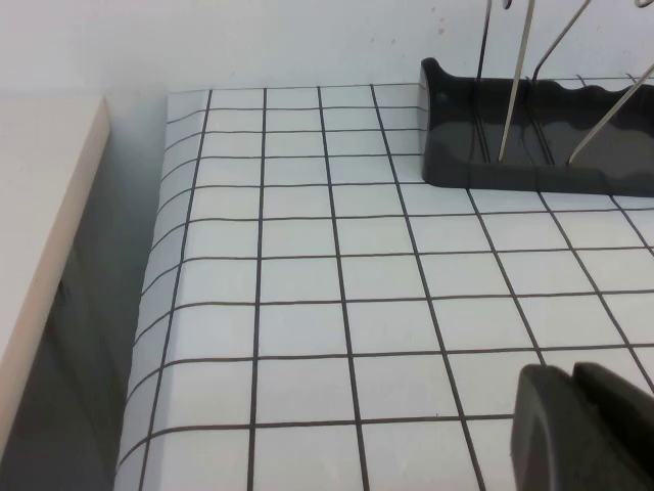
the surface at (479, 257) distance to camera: 40.3 cm
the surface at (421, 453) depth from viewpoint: 29.2 cm
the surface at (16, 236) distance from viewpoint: 41.1 cm
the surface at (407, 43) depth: 58.0 cm
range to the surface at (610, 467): 7.7 cm
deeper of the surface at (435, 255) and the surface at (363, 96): the surface at (363, 96)
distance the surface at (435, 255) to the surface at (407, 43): 26.5 cm
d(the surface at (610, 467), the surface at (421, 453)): 22.6 cm
